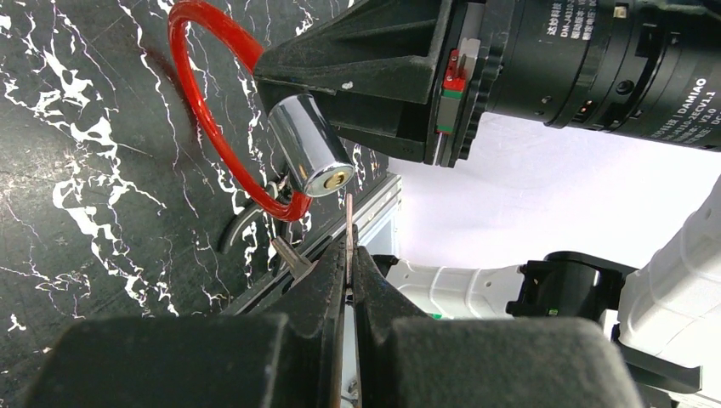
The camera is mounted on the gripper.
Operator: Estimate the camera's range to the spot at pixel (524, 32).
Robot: Approximately 14.6 cm
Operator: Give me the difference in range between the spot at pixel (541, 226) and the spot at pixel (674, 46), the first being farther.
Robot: Approximately 54.8 cm
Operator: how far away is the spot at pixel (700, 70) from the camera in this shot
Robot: Approximately 13.4 cm
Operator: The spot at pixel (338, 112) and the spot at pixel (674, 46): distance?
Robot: Approximately 13.5 cm
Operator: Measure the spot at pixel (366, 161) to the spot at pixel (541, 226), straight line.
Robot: Approximately 34.8 cm
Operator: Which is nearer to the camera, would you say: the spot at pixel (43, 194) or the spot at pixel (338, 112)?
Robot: The spot at pixel (338, 112)
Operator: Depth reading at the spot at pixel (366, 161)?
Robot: Approximately 67.1 cm
